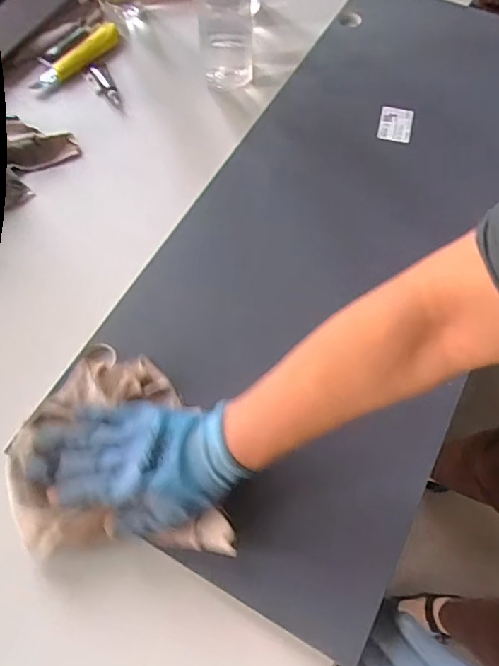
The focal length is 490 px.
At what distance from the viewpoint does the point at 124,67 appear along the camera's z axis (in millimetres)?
741

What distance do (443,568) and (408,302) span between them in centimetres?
113.0

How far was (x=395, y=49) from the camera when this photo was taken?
0.722 metres

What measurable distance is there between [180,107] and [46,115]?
7.43 inches

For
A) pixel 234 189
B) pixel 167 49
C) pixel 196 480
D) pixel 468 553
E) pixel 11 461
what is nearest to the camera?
pixel 196 480

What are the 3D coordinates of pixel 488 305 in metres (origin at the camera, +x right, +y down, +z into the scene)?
(0.137, -0.016, 0.279)

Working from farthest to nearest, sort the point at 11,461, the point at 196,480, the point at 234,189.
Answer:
the point at 234,189 > the point at 11,461 > the point at 196,480

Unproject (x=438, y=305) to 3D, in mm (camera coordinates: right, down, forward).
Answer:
(118, -17, 303)

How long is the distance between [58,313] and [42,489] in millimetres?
348

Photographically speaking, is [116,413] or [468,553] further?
[468,553]

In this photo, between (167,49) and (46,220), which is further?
(167,49)

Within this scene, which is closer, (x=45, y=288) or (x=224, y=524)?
(x=224, y=524)

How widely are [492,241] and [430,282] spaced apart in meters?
0.051

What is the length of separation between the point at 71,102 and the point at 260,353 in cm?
45.4

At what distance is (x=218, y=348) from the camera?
71.8cm

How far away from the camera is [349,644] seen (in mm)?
398

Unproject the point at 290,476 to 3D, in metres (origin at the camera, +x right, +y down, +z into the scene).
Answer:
(0.037, 0.131, 0.445)

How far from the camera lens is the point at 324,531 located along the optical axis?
436 millimetres

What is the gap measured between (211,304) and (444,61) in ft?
1.662

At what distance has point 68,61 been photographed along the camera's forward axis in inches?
28.46

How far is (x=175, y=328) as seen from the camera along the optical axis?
69.8cm

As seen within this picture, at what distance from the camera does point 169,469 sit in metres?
0.405

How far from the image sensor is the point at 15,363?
0.726 metres
